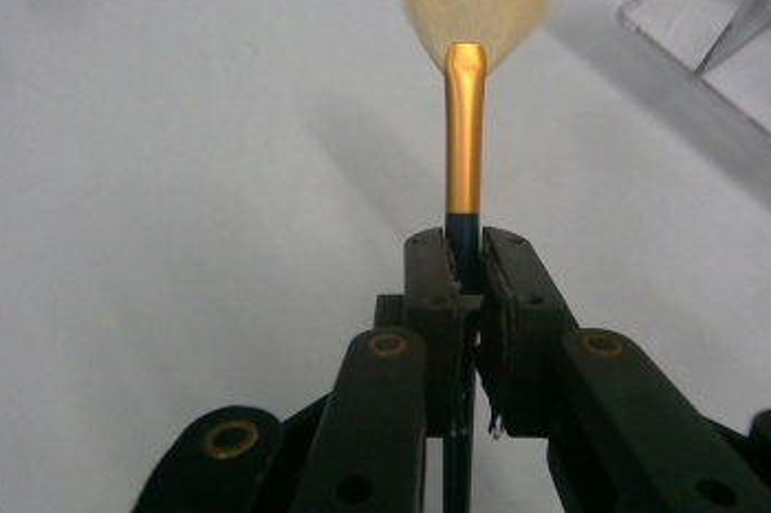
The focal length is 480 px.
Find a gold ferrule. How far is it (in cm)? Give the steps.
Pixel: (465, 60)
Edges: (465, 45), (465, 212)
Apparent size = 212 − 45 = 167 px
Real size ≈ 3.1 cm
Depth = focal length × real size / apparent size = 480 × 3.1 / 167 = 8.9 cm
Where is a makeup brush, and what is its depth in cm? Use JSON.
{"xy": [474, 20], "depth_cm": 8.9}
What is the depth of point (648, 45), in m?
0.19
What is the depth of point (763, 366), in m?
0.15
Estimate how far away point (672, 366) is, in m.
0.15
